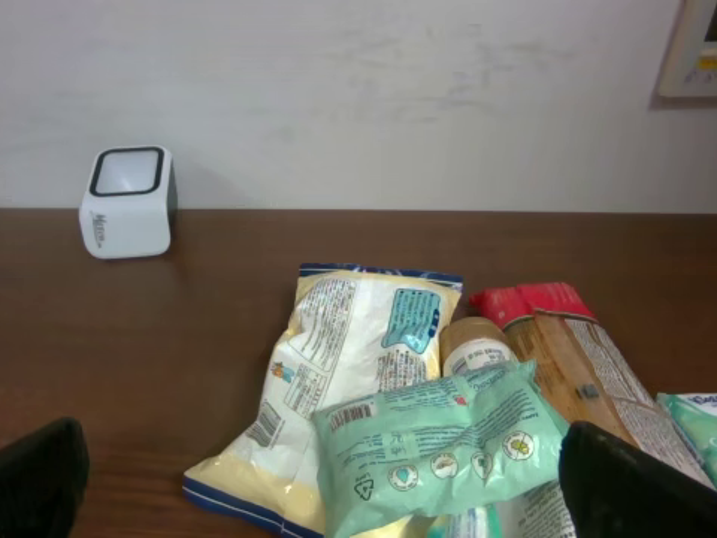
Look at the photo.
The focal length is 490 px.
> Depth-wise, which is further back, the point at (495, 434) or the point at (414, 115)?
The point at (414, 115).
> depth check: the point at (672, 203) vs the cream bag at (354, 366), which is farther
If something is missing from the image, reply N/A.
The point at (672, 203).
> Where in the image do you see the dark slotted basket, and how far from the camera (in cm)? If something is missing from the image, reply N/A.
N/A
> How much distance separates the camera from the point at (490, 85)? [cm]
About 56.5 centimetres.
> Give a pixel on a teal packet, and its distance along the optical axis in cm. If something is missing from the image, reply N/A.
(444, 447), 22.6 centimetres
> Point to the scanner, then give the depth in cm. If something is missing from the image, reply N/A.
(127, 202), 49.1 centimetres
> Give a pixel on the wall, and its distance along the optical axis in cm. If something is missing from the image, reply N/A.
(341, 90), 56.4 centimetres
